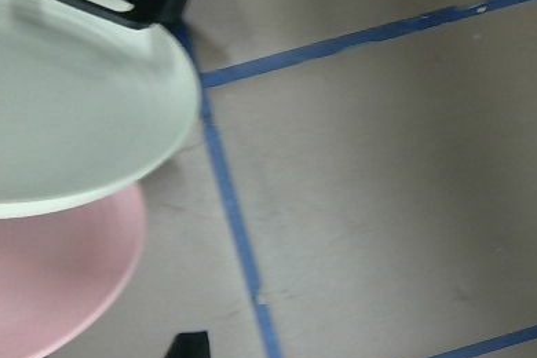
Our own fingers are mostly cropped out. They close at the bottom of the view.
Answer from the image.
> How far do the fingertips need to slide left or right to match up with the plate at (6, 291)? A rough figure will do.
It comes to 19 cm left.
> Given the gripper's current pointing direction, how far ahead of the fingertips is the plate at (6, 291)? A rough figure will do.
15 cm from the fingertips.
